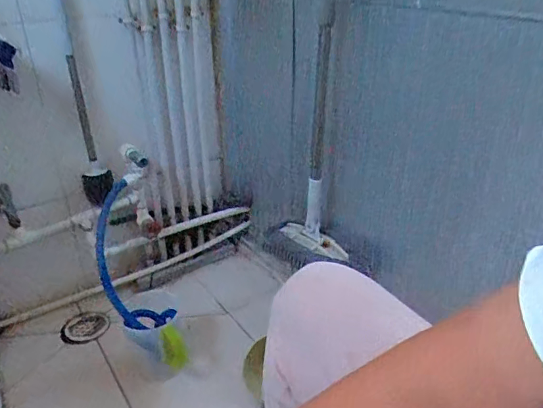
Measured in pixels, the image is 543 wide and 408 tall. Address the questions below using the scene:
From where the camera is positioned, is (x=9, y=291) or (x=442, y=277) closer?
(x=442, y=277)

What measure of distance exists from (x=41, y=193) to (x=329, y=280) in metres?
0.713

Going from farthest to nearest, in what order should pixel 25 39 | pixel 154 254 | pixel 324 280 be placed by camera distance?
pixel 154 254 > pixel 25 39 > pixel 324 280

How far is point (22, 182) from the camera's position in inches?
38.16

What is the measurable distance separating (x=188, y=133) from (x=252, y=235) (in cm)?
32.9

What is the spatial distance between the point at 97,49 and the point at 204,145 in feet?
0.985

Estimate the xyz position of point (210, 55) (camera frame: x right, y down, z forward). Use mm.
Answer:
(-126, -306, 984)

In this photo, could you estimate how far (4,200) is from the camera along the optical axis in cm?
97.7

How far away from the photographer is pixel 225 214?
1194 mm

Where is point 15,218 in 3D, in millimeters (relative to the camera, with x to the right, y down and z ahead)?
(-538, 31, 1000)

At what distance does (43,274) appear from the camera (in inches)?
41.70

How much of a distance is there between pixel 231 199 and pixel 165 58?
377 millimetres

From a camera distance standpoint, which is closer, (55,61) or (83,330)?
(55,61)

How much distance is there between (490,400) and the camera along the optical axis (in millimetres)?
305

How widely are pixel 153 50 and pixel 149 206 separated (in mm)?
353

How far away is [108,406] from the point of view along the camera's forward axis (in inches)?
36.88

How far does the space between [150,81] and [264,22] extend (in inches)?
12.56

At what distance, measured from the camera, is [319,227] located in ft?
3.001

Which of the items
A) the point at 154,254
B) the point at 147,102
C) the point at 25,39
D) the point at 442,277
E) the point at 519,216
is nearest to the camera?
the point at 519,216

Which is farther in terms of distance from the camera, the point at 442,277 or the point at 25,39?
the point at 25,39

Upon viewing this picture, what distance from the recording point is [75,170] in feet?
3.311

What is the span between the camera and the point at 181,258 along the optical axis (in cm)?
119.7

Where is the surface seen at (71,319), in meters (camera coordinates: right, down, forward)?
(-0.463, 0.267, 1.102)
